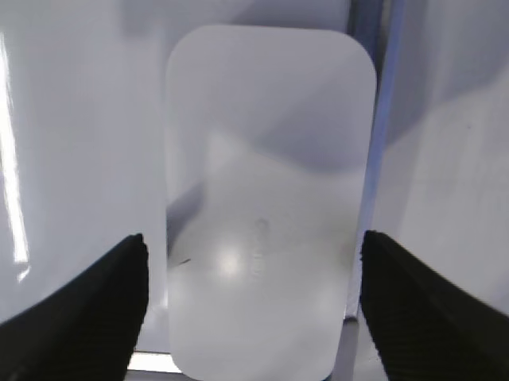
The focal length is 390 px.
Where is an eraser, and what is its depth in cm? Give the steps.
Pixel: (266, 198)
Edge pixels: (172, 203), (359, 203)
Size in the image = 359 - 172 = 187 px
Physical size ≈ 6.0 cm
Distance = focal length × physical size / size in the image = 390 × 6.0 / 187 = 12.5 cm
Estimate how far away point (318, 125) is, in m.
0.120
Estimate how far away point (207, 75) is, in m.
0.119
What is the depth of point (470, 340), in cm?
6.7
